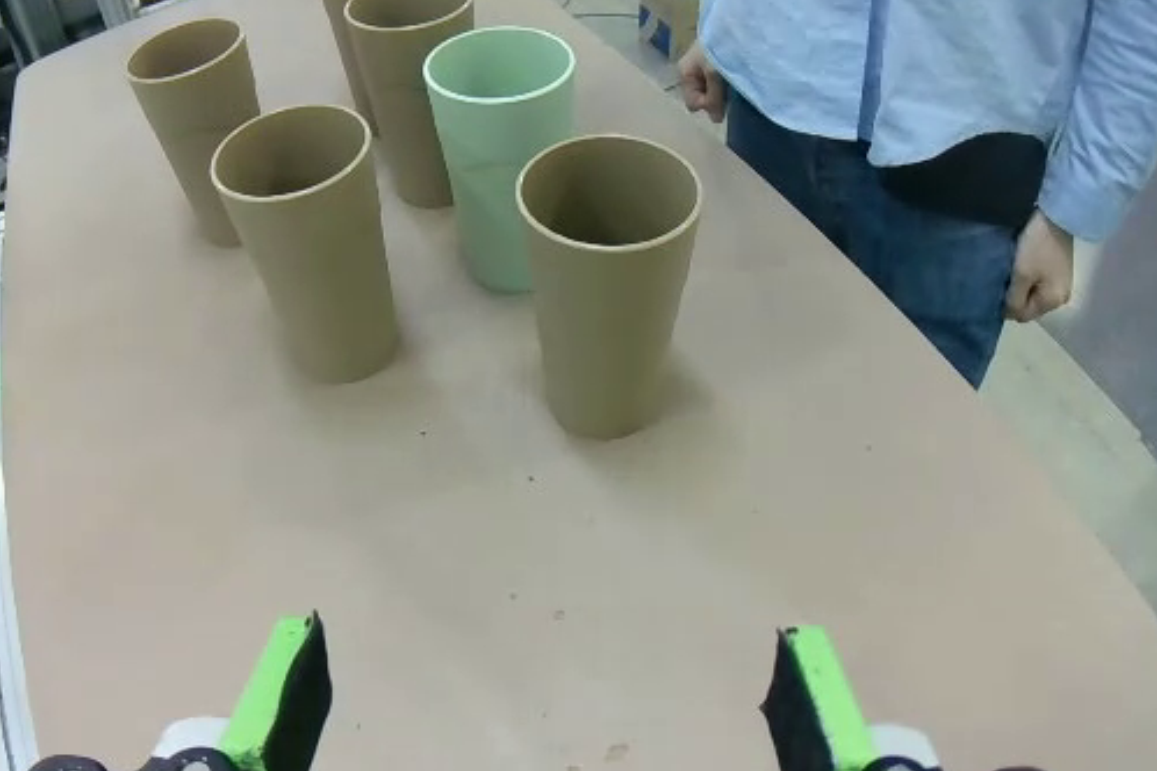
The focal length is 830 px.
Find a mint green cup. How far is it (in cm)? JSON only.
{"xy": [493, 135], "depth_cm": 45.2}
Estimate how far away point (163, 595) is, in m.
0.44
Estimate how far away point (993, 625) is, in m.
0.38
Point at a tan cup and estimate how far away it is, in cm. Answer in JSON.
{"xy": [338, 316], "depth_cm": 47.8}
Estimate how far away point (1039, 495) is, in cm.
42.9
